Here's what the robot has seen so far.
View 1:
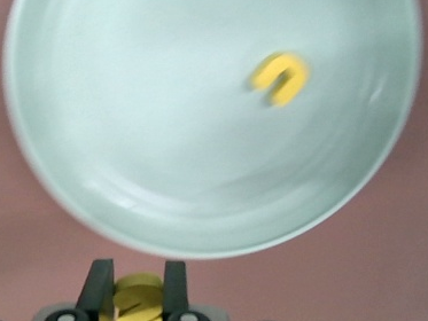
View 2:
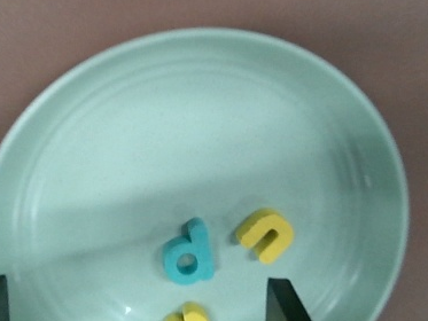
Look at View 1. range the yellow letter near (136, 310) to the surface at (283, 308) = 18 centimetres
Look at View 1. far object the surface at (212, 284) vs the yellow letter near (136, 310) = the surface at (212, 284)
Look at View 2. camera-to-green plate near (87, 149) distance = 20 centimetres
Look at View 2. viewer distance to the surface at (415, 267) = 27 centimetres
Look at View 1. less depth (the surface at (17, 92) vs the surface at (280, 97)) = the surface at (17, 92)
